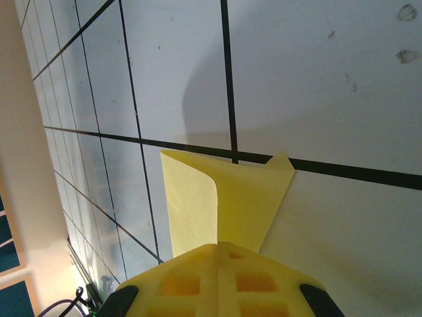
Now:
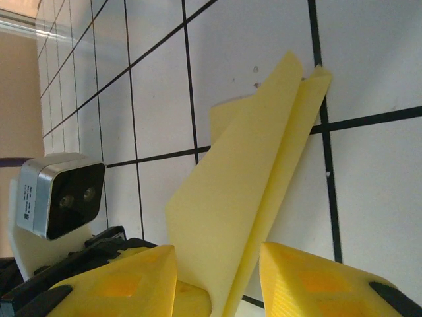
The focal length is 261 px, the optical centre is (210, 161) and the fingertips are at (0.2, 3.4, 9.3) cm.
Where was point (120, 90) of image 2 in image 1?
[108, 31]
